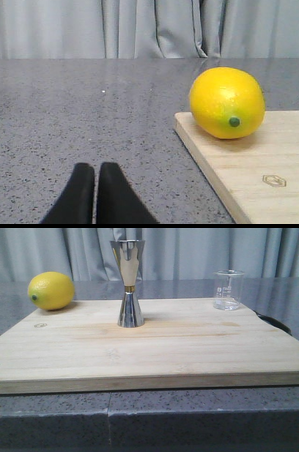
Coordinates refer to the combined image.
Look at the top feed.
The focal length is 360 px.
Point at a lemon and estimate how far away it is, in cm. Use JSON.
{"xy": [228, 102], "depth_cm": 30.7}
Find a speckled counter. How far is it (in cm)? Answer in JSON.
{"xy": [9, 137], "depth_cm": 38.5}
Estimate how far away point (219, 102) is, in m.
0.31
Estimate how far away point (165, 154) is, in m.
0.35
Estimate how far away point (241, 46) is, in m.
0.74
